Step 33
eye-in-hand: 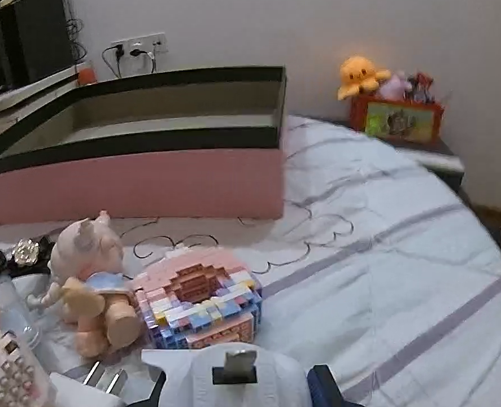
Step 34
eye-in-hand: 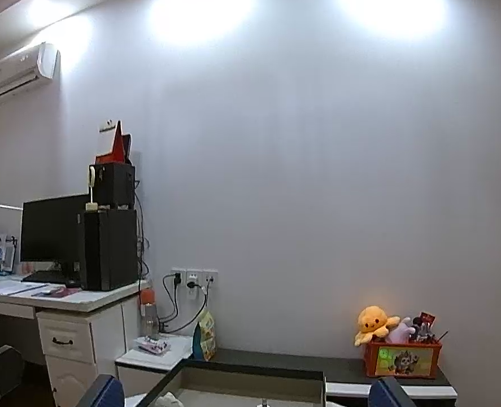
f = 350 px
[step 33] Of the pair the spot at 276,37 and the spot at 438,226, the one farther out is the spot at 276,37.
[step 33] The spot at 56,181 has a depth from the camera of 21 cm.
